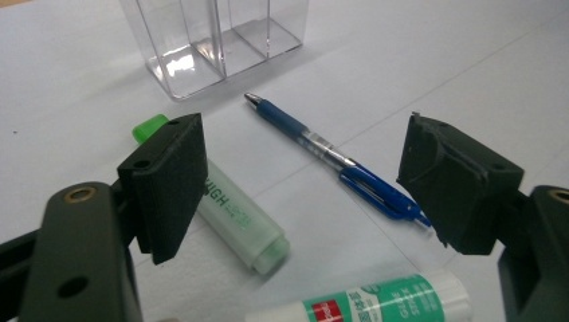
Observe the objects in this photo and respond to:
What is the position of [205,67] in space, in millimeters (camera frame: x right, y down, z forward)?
(-60, -72, 224)

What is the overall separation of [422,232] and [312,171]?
0.072 m

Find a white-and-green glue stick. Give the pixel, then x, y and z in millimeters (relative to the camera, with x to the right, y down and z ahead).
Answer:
[376,305], at (39, 61, 122)

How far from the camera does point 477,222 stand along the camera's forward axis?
7.8 centimetres

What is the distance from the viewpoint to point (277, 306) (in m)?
0.139

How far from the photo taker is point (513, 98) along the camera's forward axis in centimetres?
23.4

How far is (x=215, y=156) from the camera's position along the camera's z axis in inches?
7.39

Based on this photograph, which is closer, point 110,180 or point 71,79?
point 110,180

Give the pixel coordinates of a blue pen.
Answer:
[336, 161]

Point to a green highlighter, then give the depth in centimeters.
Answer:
(235, 215), 15.1 centimeters

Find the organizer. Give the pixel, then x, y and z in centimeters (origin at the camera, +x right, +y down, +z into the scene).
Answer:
(215, 40), at (-4.8, -8.3, 20.0)

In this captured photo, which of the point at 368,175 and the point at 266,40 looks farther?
the point at 266,40

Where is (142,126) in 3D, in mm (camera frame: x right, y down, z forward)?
(-88, -21, 180)

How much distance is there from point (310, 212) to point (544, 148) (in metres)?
0.178

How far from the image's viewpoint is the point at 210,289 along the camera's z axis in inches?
5.58

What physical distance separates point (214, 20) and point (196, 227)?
131mm

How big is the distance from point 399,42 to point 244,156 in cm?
19.0

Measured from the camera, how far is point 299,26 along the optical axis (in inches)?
9.58

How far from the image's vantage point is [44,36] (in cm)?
25.0

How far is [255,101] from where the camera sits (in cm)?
20.9

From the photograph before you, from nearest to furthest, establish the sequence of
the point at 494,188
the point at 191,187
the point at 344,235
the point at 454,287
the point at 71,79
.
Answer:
the point at 494,188
the point at 191,187
the point at 454,287
the point at 344,235
the point at 71,79
